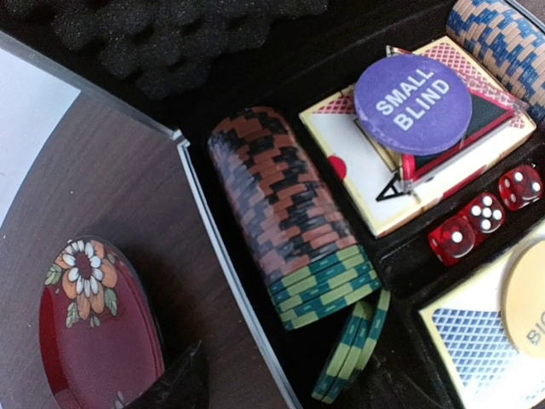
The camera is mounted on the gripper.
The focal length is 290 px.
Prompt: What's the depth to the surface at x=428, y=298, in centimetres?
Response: 9.4 centimetres

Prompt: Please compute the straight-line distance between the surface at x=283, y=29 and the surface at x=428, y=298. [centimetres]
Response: 13.3 centimetres

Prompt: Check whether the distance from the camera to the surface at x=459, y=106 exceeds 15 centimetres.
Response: no

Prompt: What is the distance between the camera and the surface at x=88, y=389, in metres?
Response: 0.151 metres

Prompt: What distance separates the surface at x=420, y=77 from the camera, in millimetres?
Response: 96 millimetres

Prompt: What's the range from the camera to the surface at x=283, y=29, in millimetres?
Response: 118 millimetres

